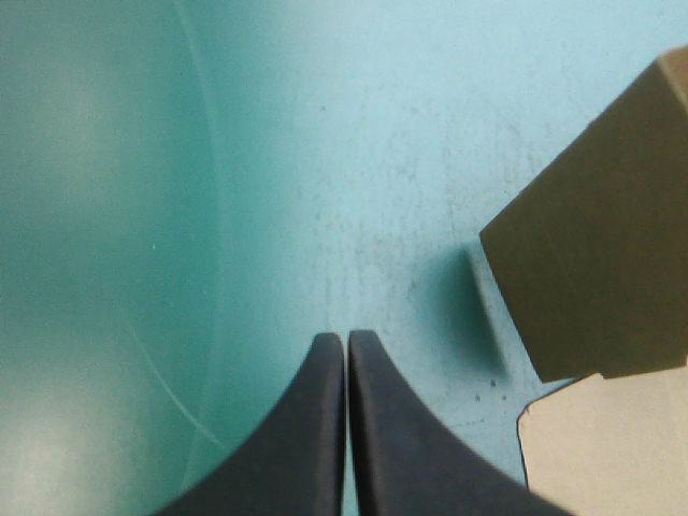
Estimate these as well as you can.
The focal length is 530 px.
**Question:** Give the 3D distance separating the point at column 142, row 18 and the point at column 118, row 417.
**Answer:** 27.3cm.

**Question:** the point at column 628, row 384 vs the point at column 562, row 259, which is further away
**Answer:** The point at column 628, row 384.

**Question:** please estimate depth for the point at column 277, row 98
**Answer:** 37.8cm.

